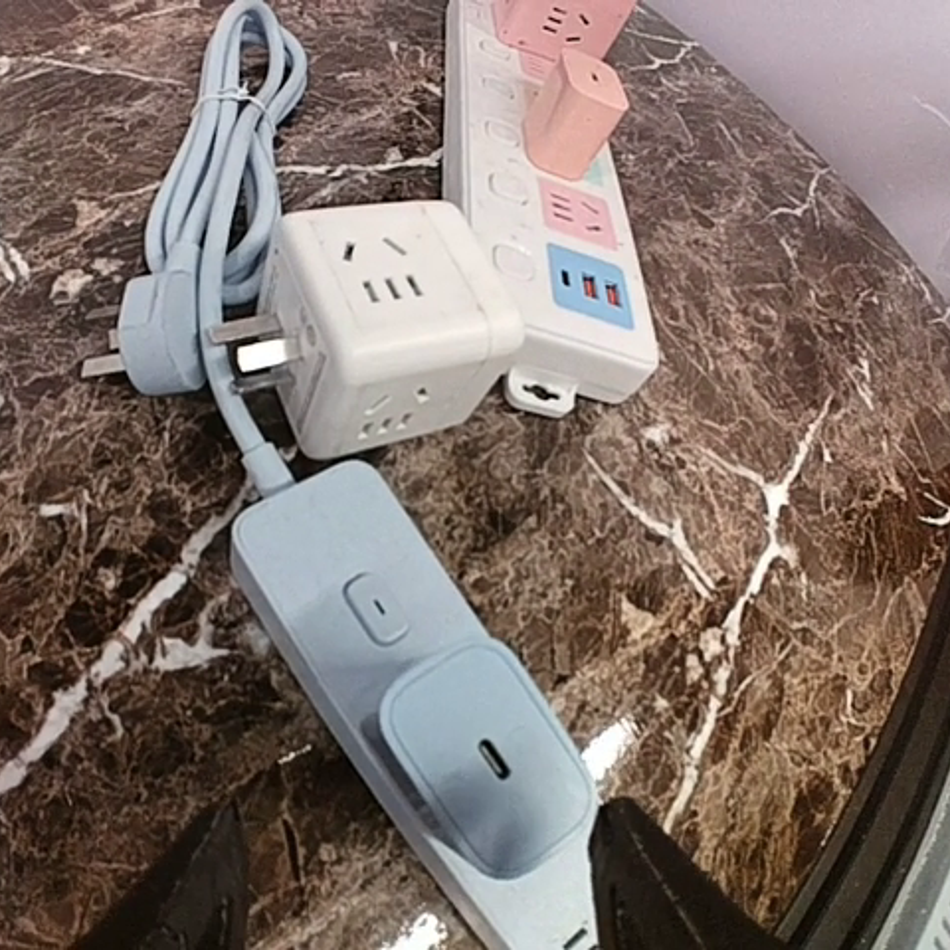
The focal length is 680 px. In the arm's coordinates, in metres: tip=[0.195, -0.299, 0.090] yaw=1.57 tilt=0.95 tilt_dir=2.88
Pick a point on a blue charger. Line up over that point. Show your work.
Blue charger: at (481, 762)
Going straight down, the gripper lands at: (325, 823)
Offset right in the picture ≈ 0.013 m
Offset up in the picture ≈ 0.013 m
Picture right, in the arm's axes = (cos(yaw), sin(yaw)) = (cos(1.57), sin(1.57)) = (0.001, 1.000)
Picture up, in the arm's axes = (-sin(yaw), cos(yaw)) = (-1.000, 0.001)
Move = offset right × picture right + offset up × picture up = 0.013 × (0.001, 1.000) + 0.013 × (-1.000, 0.001) = (-0.013, 0.013) m
Goal = tip + move = (0.195, -0.299) + (-0.013, 0.013) = (0.182, -0.286) m
Distance to move = √((-0.013)² + 0.013²) = 0.018 m
Lined up already (within 0.02 m)? 0.018 < 0.02, so yes
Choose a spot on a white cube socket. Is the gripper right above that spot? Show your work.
White cube socket: at (390, 317)
Going straight down, the gripper lands at: (325, 823)
Offset right in the picture ≈ 0.001 m
Offset up in the picture ≈ 0.117 m
Picture right, in the arm's axes = (cos(yaw), sin(yaw)) = (cos(1.57), sin(1.57)) = (0.001, 1.000)
Picture up, in the arm's axes = (-sin(yaw), cos(yaw)) = (-1.000, 0.001)
Move = offset right × picture right + offset up × picture up = 0.001 × (0.001, 1.000) + 0.117 × (-1.000, 0.001) = (-0.117, 0.001) m
Goal = tip + move = (0.195, -0.299) + (-0.117, 0.001) = (0.078, -0.298) m
Distance to move = √((-0.117)² + 0.001²) = 0.117 m
Lined up (within 0.02 m)? 0.117 ≥ 0.02, so no
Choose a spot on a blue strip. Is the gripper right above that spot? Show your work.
Blue strip: at (343, 594)
Going straight down, the gripper lands at: (325, 823)
Offset right in the picture ≈ -0.002 m
Offset up in the picture ≈ 0.056 m
Picture right, in the arm's axes = (cos(yaw), sin(yaw)) = (cos(1.57), sin(1.57)) = (0.001, 1.000)
Picture up, in the arm's axes = (-sin(yaw), cos(yaw)) = (-1.000, 0.001)
Move = offset right × picture right + offset up × picture up = -0.002 × (0.001, 1.000) + 0.056 × (-1.000, 0.001) = (-0.056, -0.002) m
Goal = tip + move = (0.195, -0.299) + (-0.056, -0.002) = (0.139, -0.301) m
Distance to move = √((-0.056)² + (-0.002)²) = 0.056 m
Lined up (within 0.02 m)? 0.056 ≥ 0.02, so no
